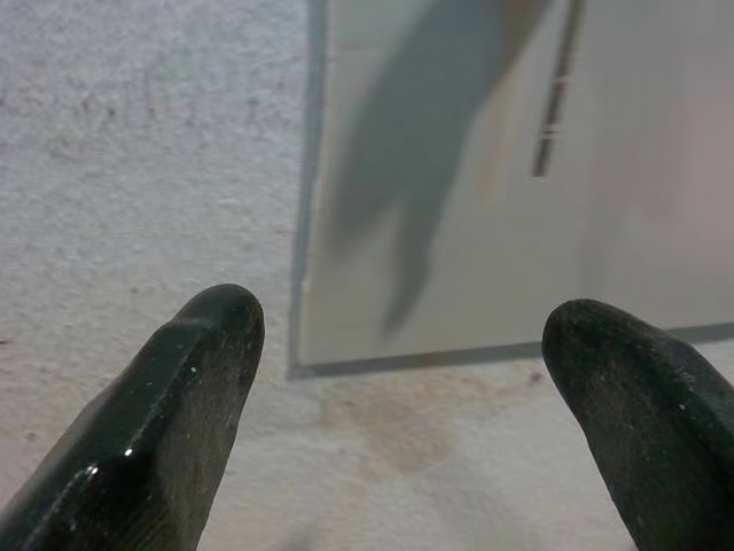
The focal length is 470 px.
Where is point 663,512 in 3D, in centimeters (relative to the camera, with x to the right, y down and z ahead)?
(4.2, 3.4, 6.6)

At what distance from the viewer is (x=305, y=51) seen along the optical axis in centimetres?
10.3

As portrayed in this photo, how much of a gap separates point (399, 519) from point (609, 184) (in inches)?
5.78

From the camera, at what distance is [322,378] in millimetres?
142

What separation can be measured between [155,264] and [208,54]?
50mm

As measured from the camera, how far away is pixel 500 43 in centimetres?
11.1

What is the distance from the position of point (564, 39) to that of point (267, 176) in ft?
0.265

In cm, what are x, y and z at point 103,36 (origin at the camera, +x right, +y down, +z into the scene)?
(-5.3, -4.8, 9.3)

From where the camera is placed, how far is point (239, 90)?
0.341 ft

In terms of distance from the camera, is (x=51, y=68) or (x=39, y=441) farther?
(x=39, y=441)

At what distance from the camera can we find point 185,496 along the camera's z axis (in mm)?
65

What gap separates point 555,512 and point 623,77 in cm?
18.9

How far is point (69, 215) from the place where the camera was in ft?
0.342

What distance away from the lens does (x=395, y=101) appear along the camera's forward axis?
0.111 meters

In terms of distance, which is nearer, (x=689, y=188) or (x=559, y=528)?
(x=689, y=188)

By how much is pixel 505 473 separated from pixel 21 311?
178mm

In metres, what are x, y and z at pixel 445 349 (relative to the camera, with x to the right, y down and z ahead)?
(0.024, 0.024, 0.151)

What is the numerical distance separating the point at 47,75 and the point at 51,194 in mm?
25

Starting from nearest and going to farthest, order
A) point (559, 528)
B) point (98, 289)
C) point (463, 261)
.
1. point (98, 289)
2. point (463, 261)
3. point (559, 528)

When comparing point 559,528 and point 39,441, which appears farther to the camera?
point 559,528

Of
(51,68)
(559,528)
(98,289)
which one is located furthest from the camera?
(559,528)

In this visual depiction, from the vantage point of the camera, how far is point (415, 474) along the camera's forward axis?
0.179 metres

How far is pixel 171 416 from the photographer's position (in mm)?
60
